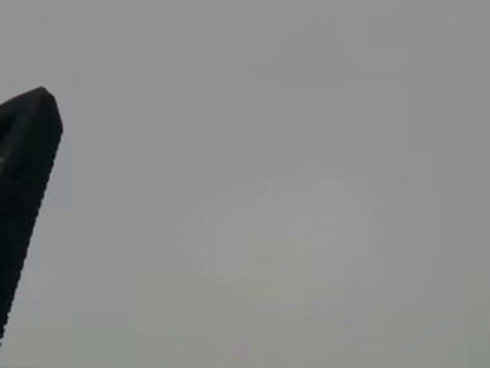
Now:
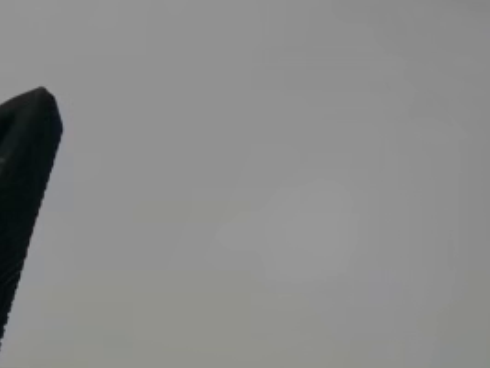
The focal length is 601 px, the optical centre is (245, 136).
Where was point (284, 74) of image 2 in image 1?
[283, 73]
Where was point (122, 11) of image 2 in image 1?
[120, 11]
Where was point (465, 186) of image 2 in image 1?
[464, 184]
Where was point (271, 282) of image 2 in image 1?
[270, 280]
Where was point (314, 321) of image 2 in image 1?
[312, 319]
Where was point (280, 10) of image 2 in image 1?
[279, 8]
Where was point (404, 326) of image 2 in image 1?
[403, 324]
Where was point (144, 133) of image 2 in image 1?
[142, 132]
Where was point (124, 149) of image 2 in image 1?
[122, 148]
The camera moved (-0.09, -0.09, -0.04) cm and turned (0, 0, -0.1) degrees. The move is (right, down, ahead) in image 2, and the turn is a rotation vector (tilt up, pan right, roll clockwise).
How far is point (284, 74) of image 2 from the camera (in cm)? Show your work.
In image 1: (283, 73)
Lens distortion: small
Without the rotation = (283, 73) rotated by (0, 0, 0.1) degrees = (283, 73)
Disparity in x = 283 − 284 = -1 px, too small to triangulate
Depth ≈ 35.5 cm
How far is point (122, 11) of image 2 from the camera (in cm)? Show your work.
In image 1: (120, 11)
Lens distortion: small
Without the rotation = (120, 11) rotated by (0, 0, 0.1) degrees = (120, 11)
Disparity in x = 120 − 122 = -2 px, too small to triangulate
Depth ≈ 39.3 cm
